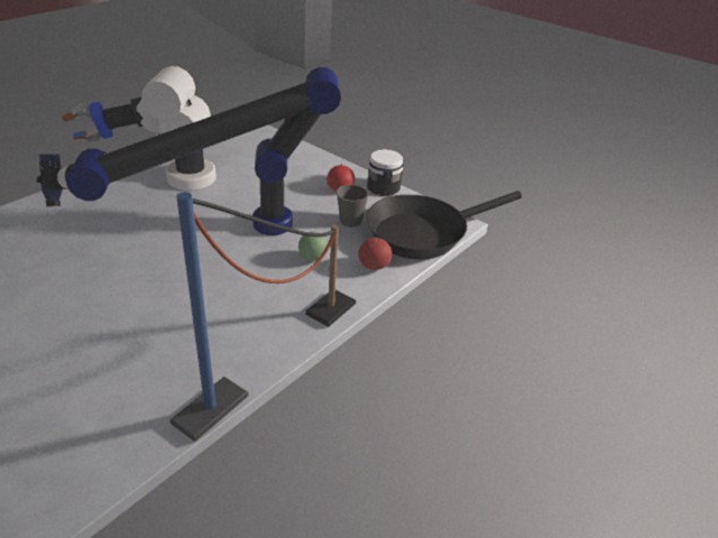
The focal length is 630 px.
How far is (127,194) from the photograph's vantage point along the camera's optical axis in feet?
5.218

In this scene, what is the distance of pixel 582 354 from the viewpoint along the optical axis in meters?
2.270

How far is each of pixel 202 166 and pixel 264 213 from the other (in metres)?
0.283

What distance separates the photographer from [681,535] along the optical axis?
173.3cm

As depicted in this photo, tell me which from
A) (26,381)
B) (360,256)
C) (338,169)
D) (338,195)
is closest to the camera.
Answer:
(26,381)

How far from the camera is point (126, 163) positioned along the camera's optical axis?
120.0 centimetres

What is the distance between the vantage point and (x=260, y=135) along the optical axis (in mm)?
1904

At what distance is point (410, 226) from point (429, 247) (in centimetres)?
9.1

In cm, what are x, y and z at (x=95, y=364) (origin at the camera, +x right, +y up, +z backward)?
(-47.6, -17.3, -112.7)

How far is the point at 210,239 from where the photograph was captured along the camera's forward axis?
879mm

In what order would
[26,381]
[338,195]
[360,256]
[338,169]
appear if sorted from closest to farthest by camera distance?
[26,381], [360,256], [338,195], [338,169]

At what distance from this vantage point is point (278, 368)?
1.150m

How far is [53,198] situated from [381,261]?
2.435 feet

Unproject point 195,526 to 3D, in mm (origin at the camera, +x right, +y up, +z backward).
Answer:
(-432, -681, -1655)

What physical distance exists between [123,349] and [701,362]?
6.590 feet

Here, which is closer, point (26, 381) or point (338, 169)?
point (26, 381)

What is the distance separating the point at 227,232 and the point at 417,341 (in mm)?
1007

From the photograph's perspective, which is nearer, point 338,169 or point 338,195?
point 338,195

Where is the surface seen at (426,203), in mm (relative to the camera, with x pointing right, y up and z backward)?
(170, 165, -1584)

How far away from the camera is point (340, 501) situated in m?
1.742

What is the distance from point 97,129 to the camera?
1638 millimetres

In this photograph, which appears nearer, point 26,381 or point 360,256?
point 26,381

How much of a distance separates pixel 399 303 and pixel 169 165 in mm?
1099
